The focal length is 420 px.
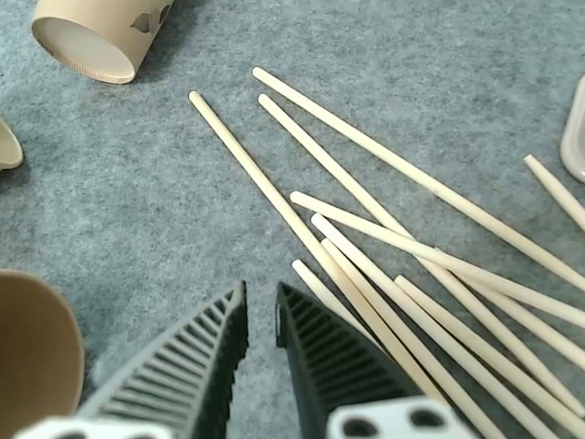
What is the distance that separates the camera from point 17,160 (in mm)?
217

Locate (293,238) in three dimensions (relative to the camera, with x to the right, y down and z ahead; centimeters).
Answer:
(0.1, 0.8, 18.9)

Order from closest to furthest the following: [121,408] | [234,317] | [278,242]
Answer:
[121,408] < [234,317] < [278,242]

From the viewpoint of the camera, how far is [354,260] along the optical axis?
17.9 centimetres

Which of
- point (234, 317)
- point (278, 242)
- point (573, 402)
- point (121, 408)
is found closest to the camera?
point (121, 408)

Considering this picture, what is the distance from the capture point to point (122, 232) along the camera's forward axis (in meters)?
0.199

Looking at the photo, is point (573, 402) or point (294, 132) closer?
point (573, 402)

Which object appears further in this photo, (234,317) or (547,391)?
(547,391)

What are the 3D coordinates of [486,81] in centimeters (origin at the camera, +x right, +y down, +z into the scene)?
(9.5, -6.8, 21.0)

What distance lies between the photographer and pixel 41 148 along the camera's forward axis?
0.222 meters

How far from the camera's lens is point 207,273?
187mm

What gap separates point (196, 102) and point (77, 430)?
179 millimetres

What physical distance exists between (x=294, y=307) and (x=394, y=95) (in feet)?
0.476

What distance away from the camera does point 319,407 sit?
76mm

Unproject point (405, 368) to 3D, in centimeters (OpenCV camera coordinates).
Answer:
(4.2, 5.6, 15.9)

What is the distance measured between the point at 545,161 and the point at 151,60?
207mm

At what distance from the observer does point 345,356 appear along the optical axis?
89mm

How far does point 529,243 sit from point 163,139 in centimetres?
17.5

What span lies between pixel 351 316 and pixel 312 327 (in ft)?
0.245

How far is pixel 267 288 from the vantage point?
0.595 ft

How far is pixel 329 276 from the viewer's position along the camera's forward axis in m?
0.179

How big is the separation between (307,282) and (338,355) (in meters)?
0.089

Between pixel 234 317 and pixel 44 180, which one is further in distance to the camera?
pixel 44 180
